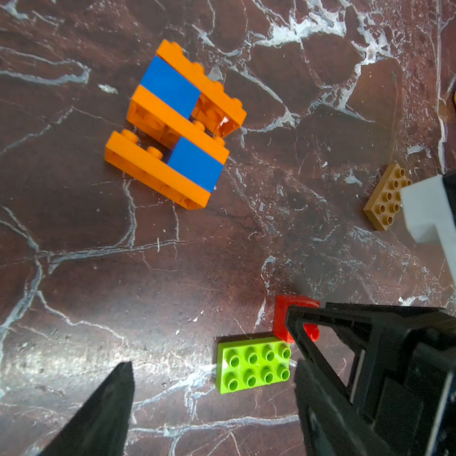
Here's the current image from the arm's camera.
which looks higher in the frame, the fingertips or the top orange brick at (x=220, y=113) In the frame, the top orange brick at (x=220, y=113) appears higher than the fingertips.
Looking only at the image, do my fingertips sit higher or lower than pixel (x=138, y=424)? The fingertips are higher in the image.
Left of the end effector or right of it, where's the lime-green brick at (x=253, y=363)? I'm going with right.
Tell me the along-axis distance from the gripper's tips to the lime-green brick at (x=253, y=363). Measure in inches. About 2.7 in along the axis.
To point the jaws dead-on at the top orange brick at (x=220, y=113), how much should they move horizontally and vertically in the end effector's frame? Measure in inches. To center the top orange brick at (x=220, y=113) on the tool axis, the gripper moves 0.2 in to the right and 3.0 in up.
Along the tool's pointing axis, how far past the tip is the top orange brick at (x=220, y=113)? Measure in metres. Approx. 0.116 m.
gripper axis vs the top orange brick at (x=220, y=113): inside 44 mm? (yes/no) No.
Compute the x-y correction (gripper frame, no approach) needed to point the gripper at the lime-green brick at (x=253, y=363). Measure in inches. The gripper should go 1.2 in to the right and 3.5 in down.
